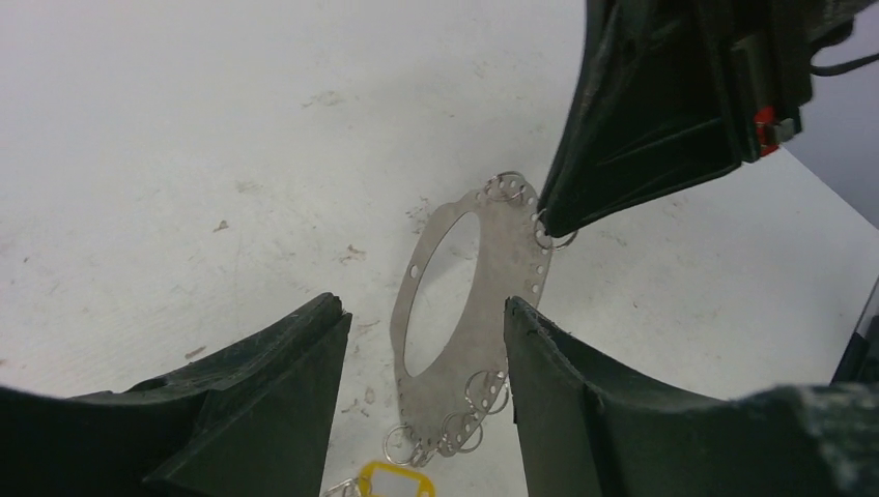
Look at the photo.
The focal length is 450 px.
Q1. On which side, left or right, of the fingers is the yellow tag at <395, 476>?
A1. Left, that's it.

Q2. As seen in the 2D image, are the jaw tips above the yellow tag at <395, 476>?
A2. Yes.

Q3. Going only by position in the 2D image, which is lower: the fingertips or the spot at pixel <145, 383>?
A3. In the 2D image, the spot at pixel <145, 383> appears lower than the fingertips.

